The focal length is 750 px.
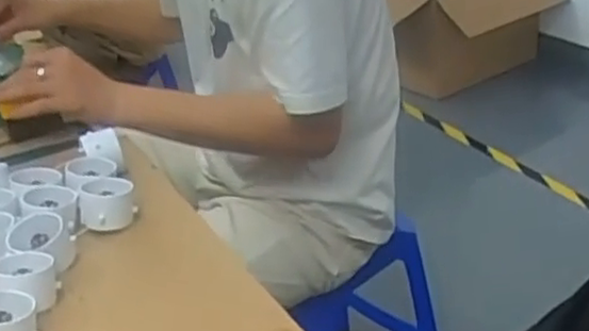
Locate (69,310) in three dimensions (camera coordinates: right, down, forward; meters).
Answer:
(-0.185, 0.119, 0.617)

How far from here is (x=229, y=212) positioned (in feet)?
3.412

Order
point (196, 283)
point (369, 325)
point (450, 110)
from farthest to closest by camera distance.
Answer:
point (450, 110) → point (369, 325) → point (196, 283)

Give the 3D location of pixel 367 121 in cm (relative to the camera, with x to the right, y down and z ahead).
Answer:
(10.2, -6.1, 104.5)

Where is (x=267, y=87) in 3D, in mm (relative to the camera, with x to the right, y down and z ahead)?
(-32, -94, 909)

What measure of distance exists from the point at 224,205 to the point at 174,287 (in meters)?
0.425

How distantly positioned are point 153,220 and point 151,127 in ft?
0.873

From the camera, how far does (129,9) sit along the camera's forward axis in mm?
1259

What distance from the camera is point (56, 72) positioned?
896 millimetres

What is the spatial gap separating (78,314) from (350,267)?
1.803 feet

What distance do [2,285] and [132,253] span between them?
11.8 cm

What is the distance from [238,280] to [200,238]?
0.086 meters

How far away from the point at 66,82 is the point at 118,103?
7.0cm

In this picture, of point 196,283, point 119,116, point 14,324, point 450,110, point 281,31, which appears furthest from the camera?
point 450,110

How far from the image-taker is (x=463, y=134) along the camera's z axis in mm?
2416

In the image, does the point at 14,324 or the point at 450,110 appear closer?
the point at 14,324

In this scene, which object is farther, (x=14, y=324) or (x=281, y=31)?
(x=281, y=31)

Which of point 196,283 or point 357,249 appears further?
point 357,249

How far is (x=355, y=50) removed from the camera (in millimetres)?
986

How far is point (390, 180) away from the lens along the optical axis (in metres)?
1.096

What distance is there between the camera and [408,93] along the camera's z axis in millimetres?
2433

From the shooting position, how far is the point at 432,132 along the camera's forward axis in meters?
2.540

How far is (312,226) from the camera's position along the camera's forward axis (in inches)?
41.17
